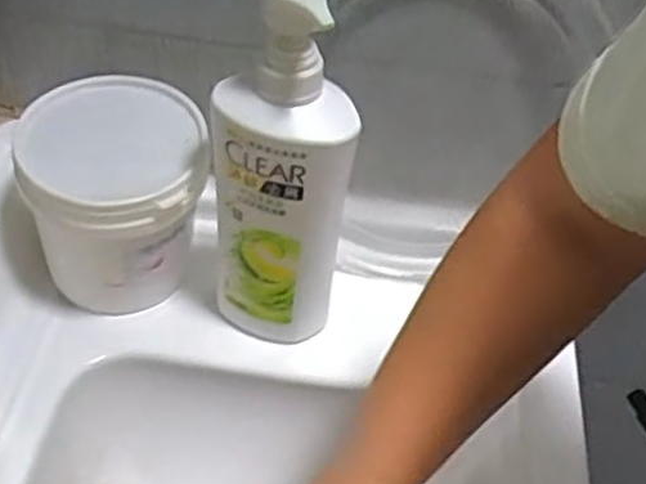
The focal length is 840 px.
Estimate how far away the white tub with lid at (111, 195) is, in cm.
58.8
